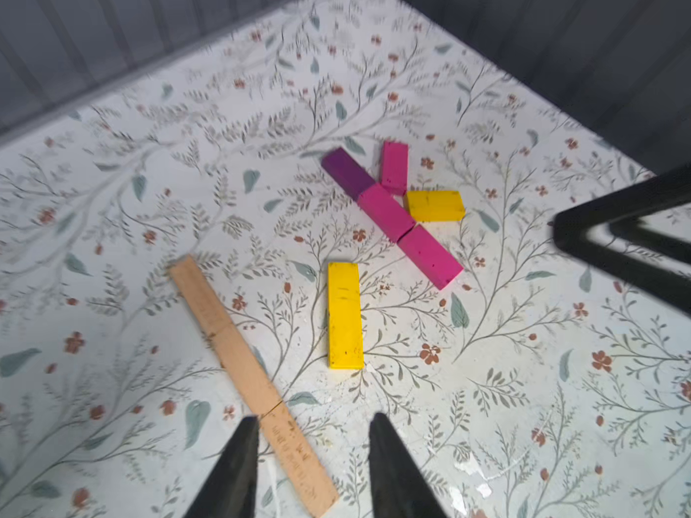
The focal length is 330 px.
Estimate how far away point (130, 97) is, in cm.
40.9
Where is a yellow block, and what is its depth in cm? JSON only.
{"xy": [346, 338], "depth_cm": 28.9}
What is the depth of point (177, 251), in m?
0.328
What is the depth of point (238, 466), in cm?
7.4
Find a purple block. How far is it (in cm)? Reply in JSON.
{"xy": [339, 165], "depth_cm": 36.7}
